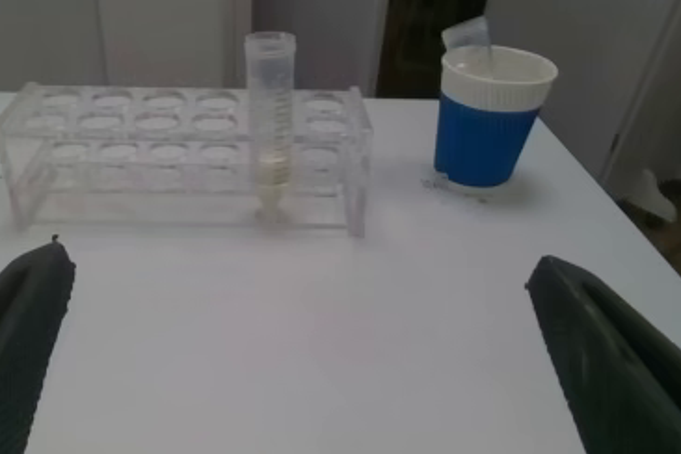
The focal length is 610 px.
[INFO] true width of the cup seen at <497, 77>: 6.3 cm
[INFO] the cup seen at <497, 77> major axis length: 10.0 cm
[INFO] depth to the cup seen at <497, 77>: 43.5 cm
